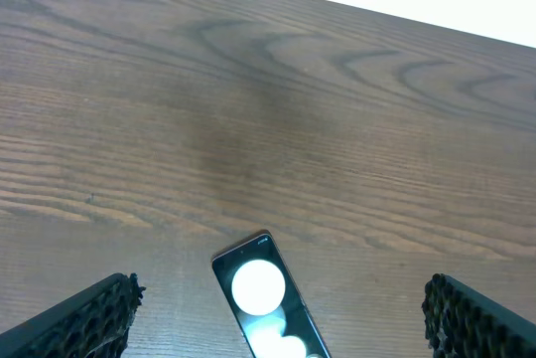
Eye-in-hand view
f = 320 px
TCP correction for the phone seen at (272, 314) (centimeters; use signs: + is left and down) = 1.0, 20.2
